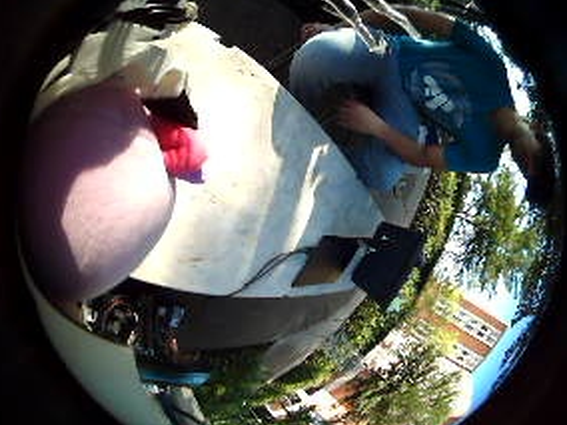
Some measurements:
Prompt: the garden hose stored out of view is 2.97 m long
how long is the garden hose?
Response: 2.97 m

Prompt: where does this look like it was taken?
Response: outdoors in the sun, near greenery and a brick building

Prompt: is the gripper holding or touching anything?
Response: it seems to be at or around a bright pinkish-red object, but it's not clear if it's gripping it.

Prompt: please estimate depth for the spot near [252, 190]
Tell me briefly.
Response: The depth is 346 mm.

Prompt: What's the camera's distance to point [208, 230]? Tell me briefly.
Response: 327 mm or so.

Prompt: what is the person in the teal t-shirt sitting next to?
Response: they're sitting next to a pale, flat surface outdoors.

Prompt: Quick one: point [324, 188] or point [378, 214], which is farther out from the camera? Tell me briefly.
Response: Point [378, 214] is further.

